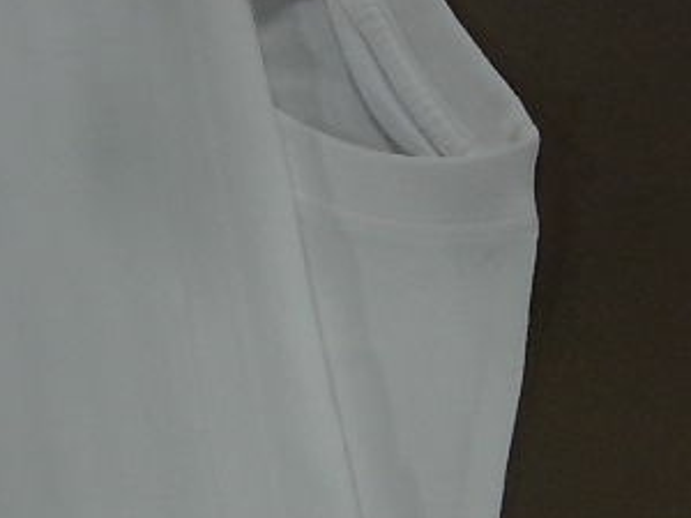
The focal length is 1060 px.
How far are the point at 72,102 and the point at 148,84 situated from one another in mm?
28

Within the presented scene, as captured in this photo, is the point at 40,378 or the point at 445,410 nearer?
the point at 445,410

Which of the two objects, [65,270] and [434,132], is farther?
[65,270]

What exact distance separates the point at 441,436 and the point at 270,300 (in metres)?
0.065

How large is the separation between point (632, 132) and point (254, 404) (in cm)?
14.0

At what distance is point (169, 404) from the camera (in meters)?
0.343

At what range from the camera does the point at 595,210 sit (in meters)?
0.303

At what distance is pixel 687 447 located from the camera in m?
0.301

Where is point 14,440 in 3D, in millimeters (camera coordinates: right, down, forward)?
(-110, 60, 362)

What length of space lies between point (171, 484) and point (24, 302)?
0.255ft

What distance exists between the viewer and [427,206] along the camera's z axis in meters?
0.314

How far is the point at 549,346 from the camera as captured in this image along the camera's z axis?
0.310m

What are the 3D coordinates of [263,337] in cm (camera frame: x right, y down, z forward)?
(-2.5, 2.4, 33.1)

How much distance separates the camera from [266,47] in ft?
1.070

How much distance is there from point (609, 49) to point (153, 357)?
6.70 inches

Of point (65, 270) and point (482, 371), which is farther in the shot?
point (65, 270)

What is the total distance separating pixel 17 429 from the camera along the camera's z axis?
0.361 m

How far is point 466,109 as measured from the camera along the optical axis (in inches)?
12.18

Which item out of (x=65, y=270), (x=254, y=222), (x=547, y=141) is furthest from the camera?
(x=65, y=270)

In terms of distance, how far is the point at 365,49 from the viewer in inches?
12.46

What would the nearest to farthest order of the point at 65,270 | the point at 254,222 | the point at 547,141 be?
the point at 547,141
the point at 254,222
the point at 65,270

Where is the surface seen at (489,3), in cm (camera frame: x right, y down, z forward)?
(4.2, -7.5, 30.8)

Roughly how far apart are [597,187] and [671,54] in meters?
0.043
